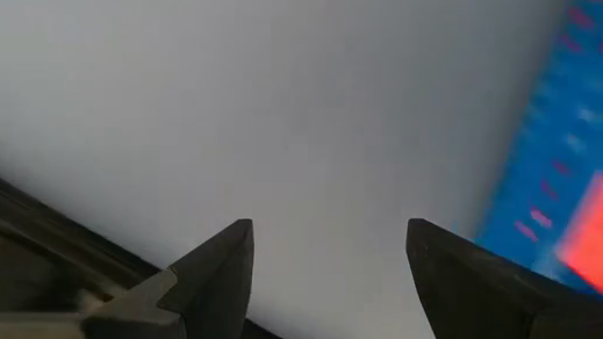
farther one between point x=214, y=287 and point x=403, y=154: Point x=403, y=154.
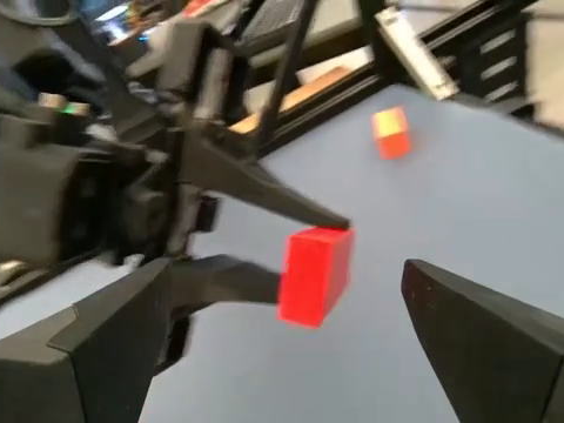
farther one between point x=1, y=89 and point x=369, y=361: Point x=369, y=361.
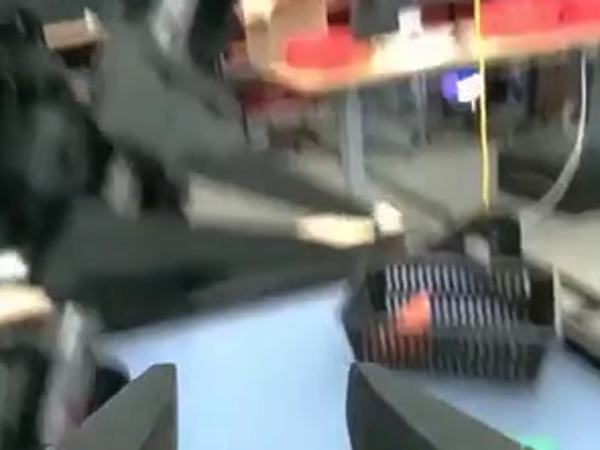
farther one between point x=92, y=178 and point x=428, y=249: Point x=428, y=249.
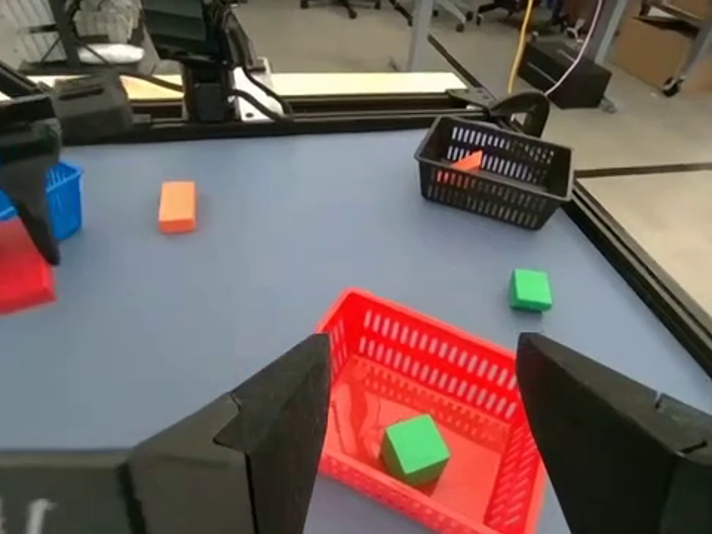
farther one between point x=641, y=25 and point x=358, y=125: Point x=641, y=25.
